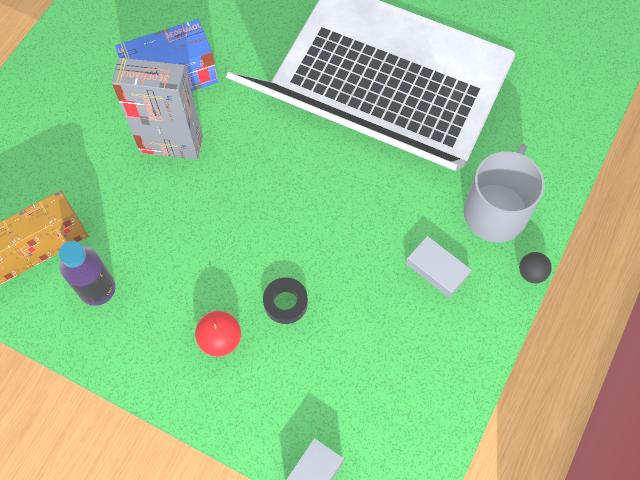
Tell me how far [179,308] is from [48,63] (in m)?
0.456

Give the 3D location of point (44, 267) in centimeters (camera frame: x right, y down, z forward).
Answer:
(-38.1, 3.8, 116.8)

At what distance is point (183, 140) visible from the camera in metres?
1.184

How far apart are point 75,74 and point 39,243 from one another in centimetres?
30.6

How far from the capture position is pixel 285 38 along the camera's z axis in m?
1.316

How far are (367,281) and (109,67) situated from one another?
20.57 inches

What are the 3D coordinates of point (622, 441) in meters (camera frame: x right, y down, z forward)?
(0.524, 0.349, 1.462)

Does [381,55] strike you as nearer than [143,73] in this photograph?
No

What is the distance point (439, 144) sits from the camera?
4.030ft

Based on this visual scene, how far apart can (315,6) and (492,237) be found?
0.466m

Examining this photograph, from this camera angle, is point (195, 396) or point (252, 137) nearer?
point (195, 396)

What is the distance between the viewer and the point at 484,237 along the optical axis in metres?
1.177

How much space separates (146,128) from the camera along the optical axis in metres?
1.166

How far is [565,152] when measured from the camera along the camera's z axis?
4.057 ft

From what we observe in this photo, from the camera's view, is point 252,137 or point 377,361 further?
point 252,137

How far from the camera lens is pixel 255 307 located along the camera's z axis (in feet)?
3.755

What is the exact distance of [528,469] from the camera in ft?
5.832
